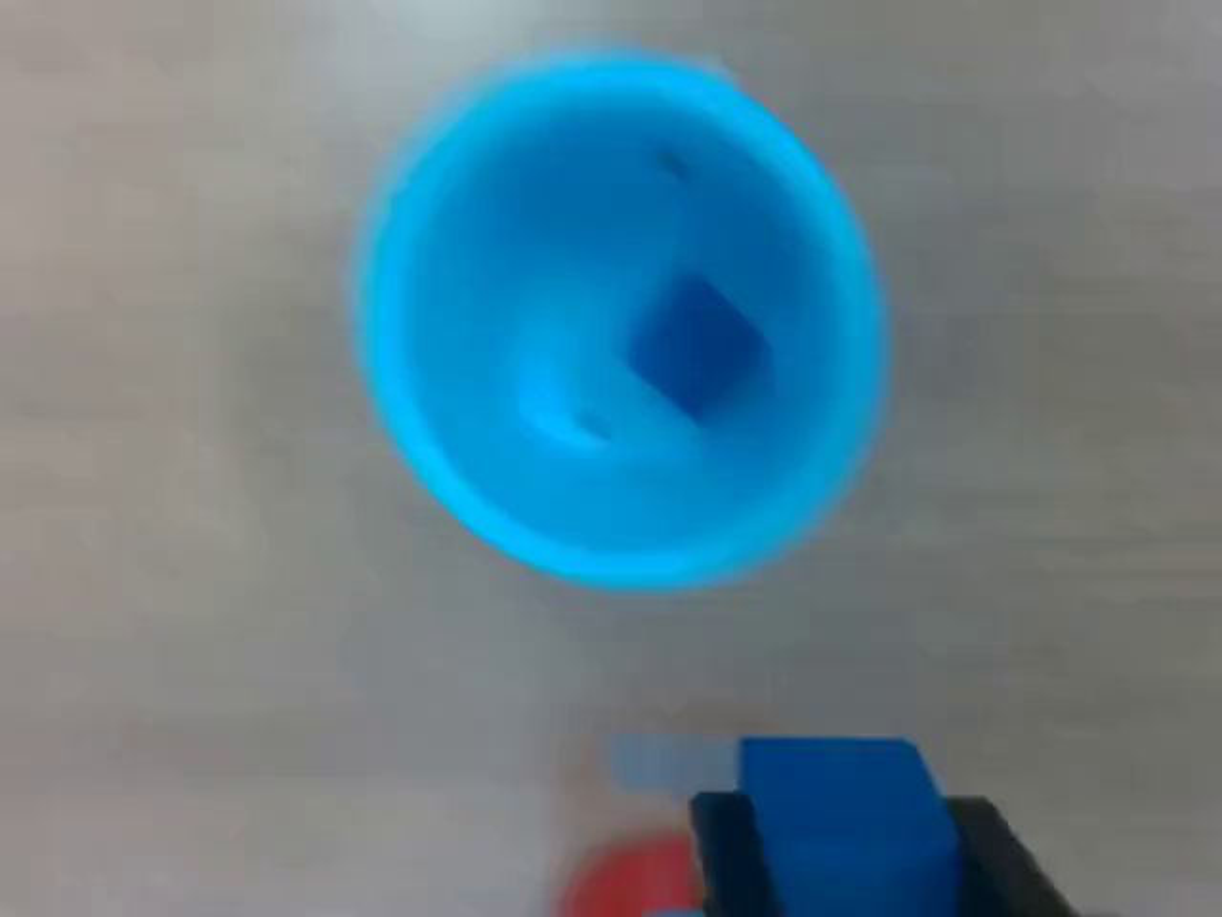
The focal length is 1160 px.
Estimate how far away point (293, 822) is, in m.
0.345
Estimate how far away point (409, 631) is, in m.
0.327
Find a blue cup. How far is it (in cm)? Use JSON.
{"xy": [621, 325], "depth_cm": 29.1}
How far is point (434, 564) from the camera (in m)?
0.321
